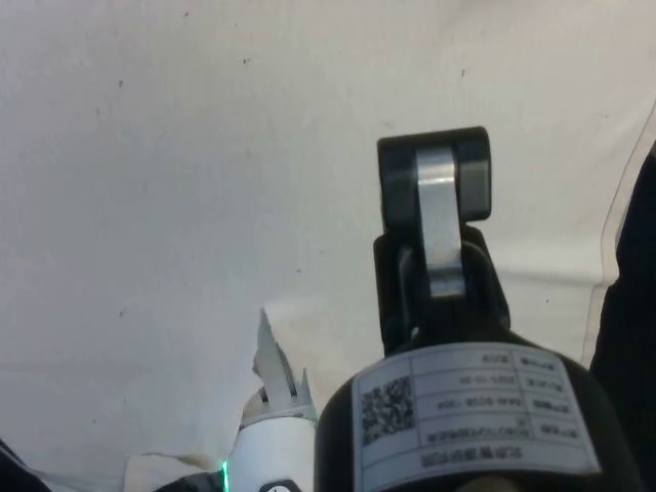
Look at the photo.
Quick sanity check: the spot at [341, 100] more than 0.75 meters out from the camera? No
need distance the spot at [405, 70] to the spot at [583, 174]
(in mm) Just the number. 244
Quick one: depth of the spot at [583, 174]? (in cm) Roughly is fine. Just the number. 66
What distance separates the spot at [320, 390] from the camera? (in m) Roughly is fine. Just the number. 0.83
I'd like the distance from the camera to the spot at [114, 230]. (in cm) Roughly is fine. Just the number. 60
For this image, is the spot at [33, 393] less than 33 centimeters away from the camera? No
